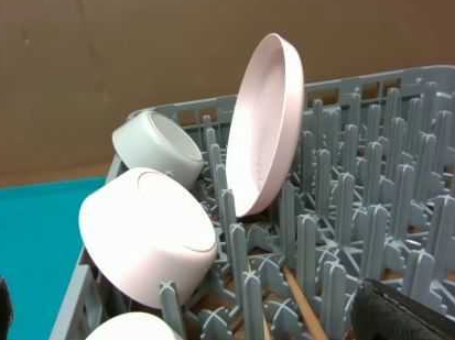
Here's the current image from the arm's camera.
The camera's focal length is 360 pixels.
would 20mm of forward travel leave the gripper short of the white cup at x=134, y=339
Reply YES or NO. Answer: YES.
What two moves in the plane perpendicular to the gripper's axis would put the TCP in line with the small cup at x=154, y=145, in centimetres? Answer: Left 2.8cm, down 6.6cm.
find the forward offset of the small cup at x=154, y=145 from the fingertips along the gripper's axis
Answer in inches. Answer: 11.0in.
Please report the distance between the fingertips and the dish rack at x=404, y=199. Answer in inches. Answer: 12.0in.
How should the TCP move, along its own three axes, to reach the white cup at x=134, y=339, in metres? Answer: Left 0.021m, down 0.070m, forward 0.044m.
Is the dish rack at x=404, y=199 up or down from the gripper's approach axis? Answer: Down.
